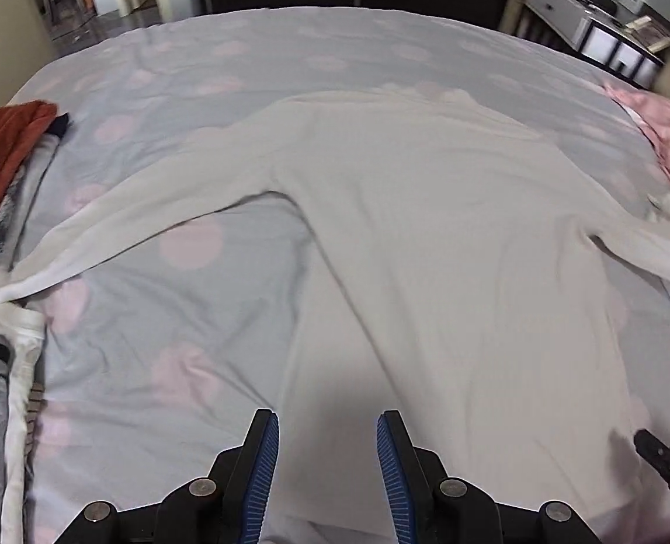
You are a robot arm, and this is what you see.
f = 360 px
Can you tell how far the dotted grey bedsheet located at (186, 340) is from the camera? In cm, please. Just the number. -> 29.2
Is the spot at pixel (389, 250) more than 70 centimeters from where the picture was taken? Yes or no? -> No.
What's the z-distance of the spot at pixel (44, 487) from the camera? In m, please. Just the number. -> 0.196
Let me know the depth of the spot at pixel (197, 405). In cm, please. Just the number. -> 27.1
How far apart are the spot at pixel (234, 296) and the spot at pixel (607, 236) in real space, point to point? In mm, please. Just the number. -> 579
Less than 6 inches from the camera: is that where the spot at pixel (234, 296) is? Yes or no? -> No.
